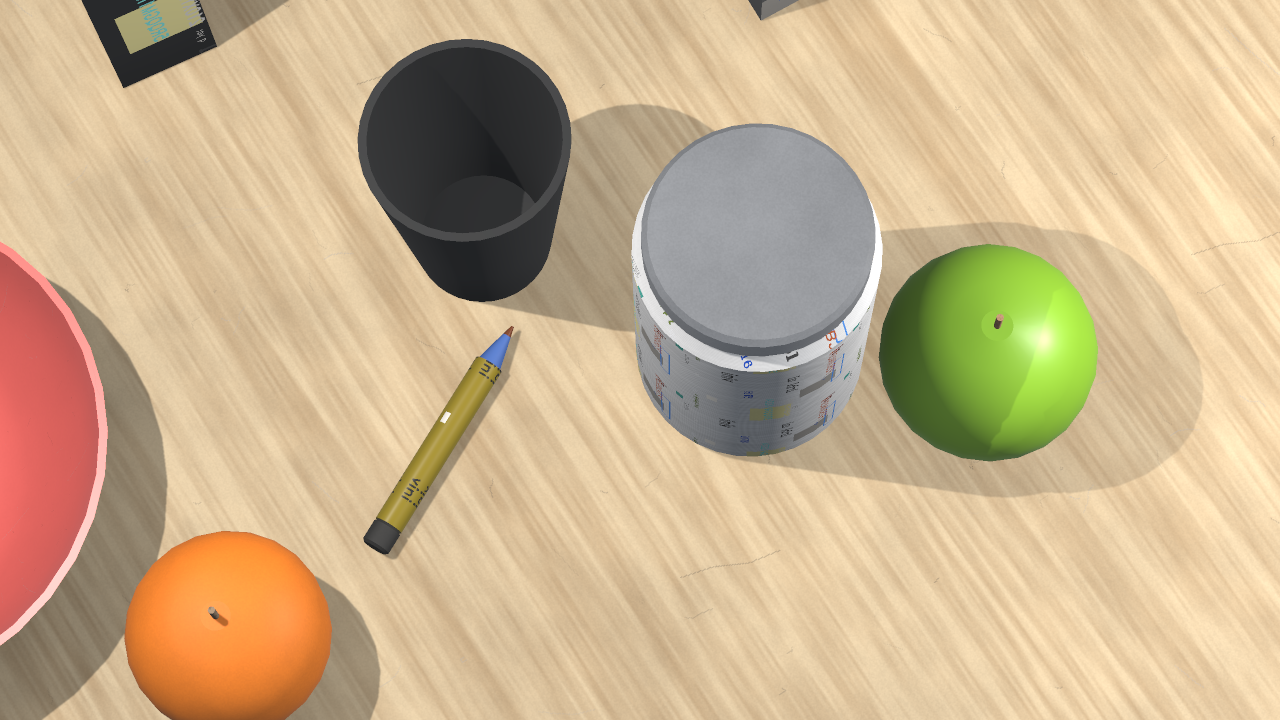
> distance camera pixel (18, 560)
116.2 centimetres
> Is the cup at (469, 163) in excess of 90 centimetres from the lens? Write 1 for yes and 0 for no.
1
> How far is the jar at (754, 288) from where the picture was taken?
105.2 centimetres
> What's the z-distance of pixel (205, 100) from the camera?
122.4 centimetres
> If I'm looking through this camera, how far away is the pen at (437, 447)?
117.6 centimetres
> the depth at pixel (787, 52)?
122.6 centimetres
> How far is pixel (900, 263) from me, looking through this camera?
120.4 centimetres
